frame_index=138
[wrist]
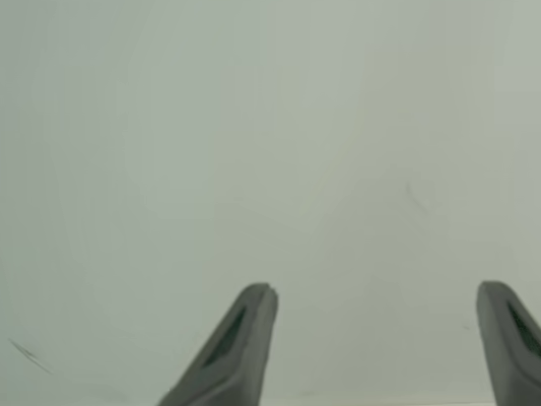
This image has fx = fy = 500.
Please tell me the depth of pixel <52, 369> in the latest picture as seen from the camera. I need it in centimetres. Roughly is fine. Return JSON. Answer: {"estimate_cm": 65}
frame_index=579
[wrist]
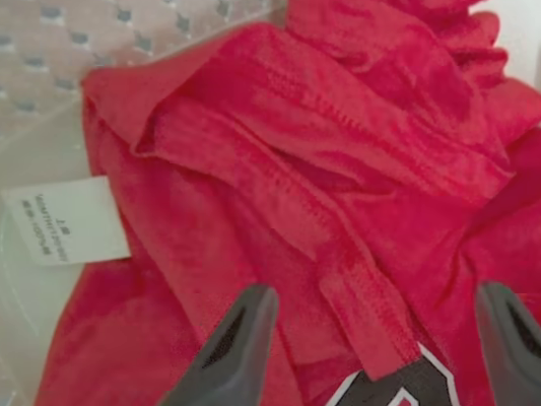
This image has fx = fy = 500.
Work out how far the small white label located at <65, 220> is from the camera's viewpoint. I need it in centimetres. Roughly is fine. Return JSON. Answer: {"estimate_cm": 17}
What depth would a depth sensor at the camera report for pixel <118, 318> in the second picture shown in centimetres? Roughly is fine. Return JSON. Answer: {"estimate_cm": 16}
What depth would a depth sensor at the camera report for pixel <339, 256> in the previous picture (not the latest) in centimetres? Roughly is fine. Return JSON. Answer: {"estimate_cm": 54}
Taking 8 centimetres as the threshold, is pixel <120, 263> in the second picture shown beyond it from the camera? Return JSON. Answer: {"estimate": true}
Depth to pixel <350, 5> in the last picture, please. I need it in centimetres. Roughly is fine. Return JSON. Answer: {"estimate_cm": 14}
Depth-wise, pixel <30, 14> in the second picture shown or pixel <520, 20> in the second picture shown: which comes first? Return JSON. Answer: {"estimate": "pixel <30, 14> in the second picture shown"}
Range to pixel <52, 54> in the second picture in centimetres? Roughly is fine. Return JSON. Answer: {"estimate_cm": 15}
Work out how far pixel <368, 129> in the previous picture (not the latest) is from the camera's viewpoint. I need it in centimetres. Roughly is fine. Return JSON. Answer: {"estimate_cm": 48}
